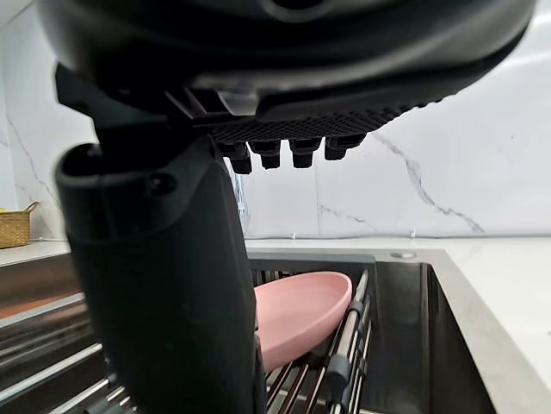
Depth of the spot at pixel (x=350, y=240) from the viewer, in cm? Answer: Approximately 48.1 centimetres.
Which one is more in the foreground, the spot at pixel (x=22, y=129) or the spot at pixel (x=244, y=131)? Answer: The spot at pixel (x=244, y=131) sits closer.
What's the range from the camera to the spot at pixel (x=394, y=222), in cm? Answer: Roughly 45.4 centimetres.
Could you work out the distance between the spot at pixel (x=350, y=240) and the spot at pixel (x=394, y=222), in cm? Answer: About 8.2 centimetres, straight-line.
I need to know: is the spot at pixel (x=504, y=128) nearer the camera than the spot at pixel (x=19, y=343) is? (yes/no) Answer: no
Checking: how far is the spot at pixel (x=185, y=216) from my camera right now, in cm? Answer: Its depth is about 5.2 centimetres.
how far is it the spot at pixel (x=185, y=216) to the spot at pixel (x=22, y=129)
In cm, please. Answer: I get 119.8 centimetres.
